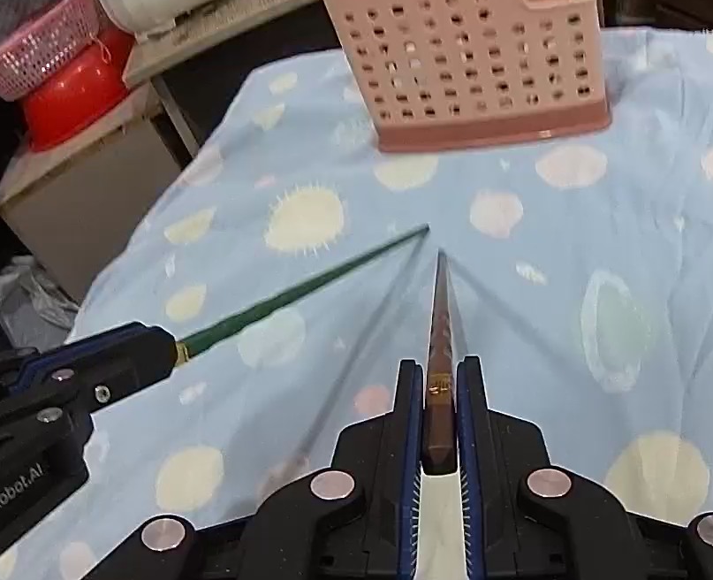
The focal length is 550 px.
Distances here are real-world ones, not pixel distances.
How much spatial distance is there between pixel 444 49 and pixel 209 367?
0.260 metres

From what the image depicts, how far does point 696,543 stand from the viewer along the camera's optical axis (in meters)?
0.060

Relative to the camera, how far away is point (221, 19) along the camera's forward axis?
692mm

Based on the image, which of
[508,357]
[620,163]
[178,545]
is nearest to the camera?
[178,545]

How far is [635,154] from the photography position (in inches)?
12.83

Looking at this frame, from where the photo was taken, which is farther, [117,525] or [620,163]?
[620,163]

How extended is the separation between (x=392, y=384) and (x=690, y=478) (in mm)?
156

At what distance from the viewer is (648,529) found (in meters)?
0.069

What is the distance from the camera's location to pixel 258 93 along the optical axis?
58.2 cm

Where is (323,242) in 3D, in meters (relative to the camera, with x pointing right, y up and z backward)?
(-0.023, 0.032, -0.379)

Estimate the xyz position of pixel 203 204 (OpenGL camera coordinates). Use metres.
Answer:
(-0.137, 0.073, -0.471)

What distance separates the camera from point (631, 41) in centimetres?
40.2

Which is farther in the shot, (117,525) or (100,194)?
(100,194)

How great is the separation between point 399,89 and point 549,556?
365 millimetres

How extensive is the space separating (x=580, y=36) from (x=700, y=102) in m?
0.109

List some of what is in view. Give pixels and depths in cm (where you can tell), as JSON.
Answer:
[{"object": "pink perforated utensil holder", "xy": [483, 48], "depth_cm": 33.5}, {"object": "brown chopstick", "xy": [442, 322]}]

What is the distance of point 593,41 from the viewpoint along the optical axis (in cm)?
31.4

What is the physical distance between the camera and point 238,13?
26.60 inches
